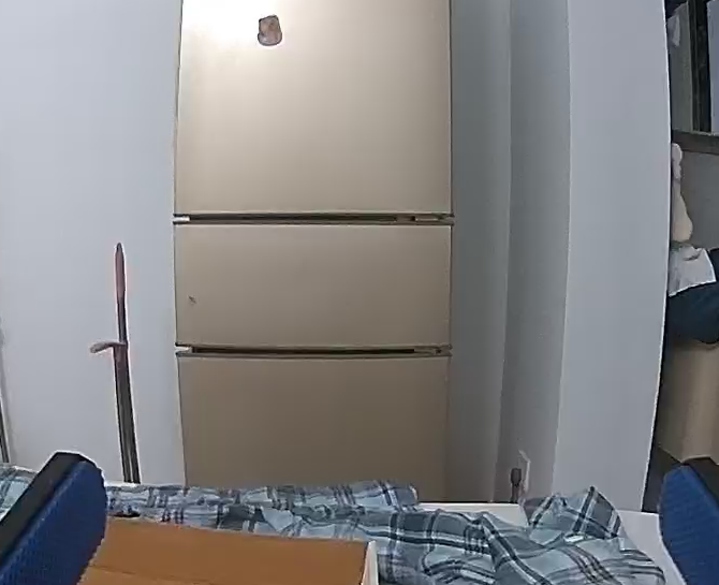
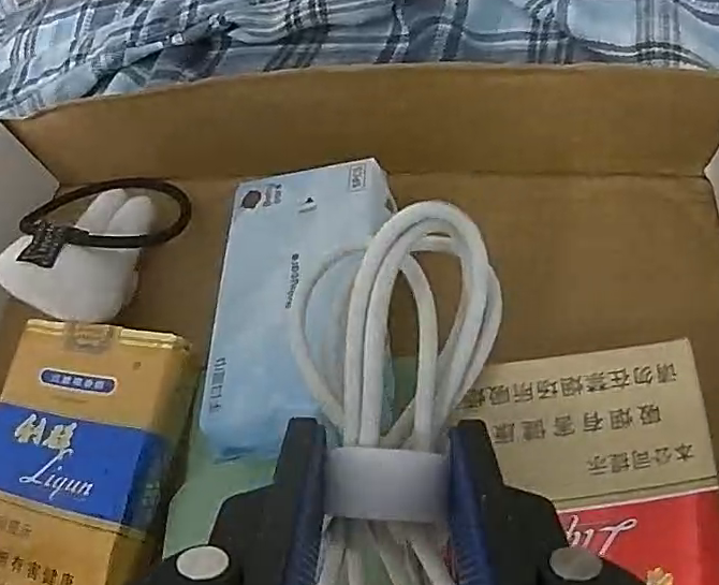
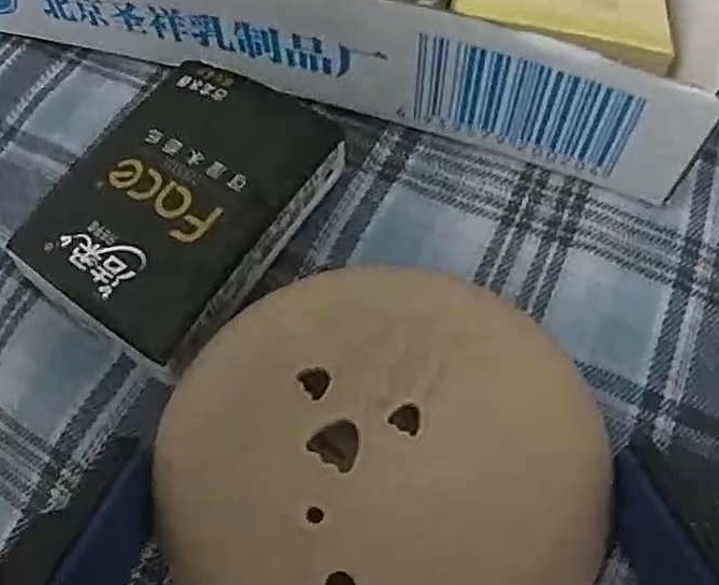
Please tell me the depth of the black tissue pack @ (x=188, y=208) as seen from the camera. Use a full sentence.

The camera is separated from the black tissue pack @ (x=188, y=208) by 13cm.

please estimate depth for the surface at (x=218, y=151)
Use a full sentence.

The surface at (x=218, y=151) appears at a camera distance of 13cm.

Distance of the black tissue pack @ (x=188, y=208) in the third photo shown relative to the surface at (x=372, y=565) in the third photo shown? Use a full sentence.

The straight-line distance between the surface at (x=372, y=565) in the third photo shown and the black tissue pack @ (x=188, y=208) in the third photo shown is 7cm.

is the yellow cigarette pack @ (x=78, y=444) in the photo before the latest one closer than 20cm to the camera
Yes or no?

Yes

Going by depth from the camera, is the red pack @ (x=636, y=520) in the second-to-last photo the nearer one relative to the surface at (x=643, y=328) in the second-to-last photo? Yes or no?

Yes

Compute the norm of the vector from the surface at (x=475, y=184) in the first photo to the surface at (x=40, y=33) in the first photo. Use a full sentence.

The actual distance between the surface at (x=475, y=184) in the first photo and the surface at (x=40, y=33) in the first photo is close to 132cm.

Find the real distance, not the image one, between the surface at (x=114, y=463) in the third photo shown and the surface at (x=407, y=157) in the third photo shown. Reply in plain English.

Straight-line distance, the surface at (x=114, y=463) in the third photo shown to the surface at (x=407, y=157) in the third photo shown: 10cm.

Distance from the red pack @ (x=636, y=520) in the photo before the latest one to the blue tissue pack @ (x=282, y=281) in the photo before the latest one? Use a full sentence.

Measured in 3D, the distance from the blue tissue pack @ (x=282, y=281) in the photo before the latest one to the red pack @ (x=636, y=520) in the photo before the latest one is 9cm.

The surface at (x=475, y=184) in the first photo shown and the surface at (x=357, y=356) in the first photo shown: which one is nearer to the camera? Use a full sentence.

The surface at (x=475, y=184) in the first photo shown and the surface at (x=357, y=356) in the first photo shown differ in depth, and the closer of them is the surface at (x=357, y=356) in the first photo shown.

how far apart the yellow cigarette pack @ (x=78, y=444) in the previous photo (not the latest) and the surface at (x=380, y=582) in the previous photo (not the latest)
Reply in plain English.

Straight-line distance, the yellow cigarette pack @ (x=78, y=444) in the previous photo (not the latest) to the surface at (x=380, y=582) in the previous photo (not the latest): 9cm.

